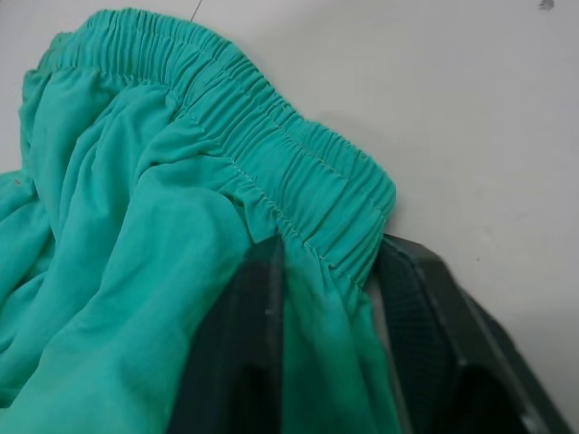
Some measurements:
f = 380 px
pixel column 359, row 208 z-depth	9.5 centimetres.
the gathered elastic waistband near column 270, row 131 depth (from camera)	11.3 centimetres.
